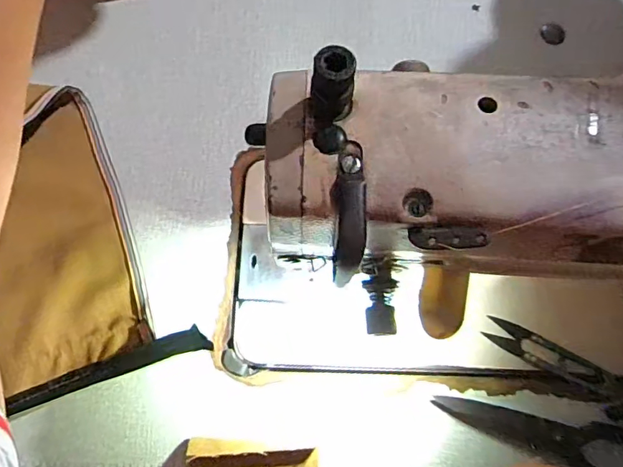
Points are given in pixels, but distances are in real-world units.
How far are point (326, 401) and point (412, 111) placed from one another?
253 millimetres

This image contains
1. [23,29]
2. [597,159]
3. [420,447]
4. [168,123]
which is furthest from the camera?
[168,123]

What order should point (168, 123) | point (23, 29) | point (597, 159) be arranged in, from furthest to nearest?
point (168, 123) → point (23, 29) → point (597, 159)

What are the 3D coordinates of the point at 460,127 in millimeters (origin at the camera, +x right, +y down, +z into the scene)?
(60, -43, 194)

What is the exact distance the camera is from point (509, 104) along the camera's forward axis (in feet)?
0.649

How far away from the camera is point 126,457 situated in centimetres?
35.7

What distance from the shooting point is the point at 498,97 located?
199mm

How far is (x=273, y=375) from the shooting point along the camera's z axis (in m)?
0.379

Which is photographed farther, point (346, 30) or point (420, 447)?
point (346, 30)

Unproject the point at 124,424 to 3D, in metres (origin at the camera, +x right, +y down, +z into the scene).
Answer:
(-0.140, 0.143, 0.363)

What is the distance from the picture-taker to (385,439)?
36.3 cm

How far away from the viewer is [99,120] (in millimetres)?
427

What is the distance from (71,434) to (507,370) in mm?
336

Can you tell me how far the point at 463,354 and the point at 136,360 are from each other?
25.4 cm

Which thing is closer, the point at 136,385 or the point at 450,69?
the point at 136,385

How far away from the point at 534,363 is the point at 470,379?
0.052m

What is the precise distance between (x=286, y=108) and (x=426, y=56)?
309mm

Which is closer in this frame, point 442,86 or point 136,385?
point 442,86

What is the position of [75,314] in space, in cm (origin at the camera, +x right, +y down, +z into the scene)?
(-18.5, 6.3, 37.8)

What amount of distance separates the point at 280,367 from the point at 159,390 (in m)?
0.094

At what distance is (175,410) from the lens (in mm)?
366

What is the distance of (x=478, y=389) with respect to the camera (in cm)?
37.1

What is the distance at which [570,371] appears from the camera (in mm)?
373
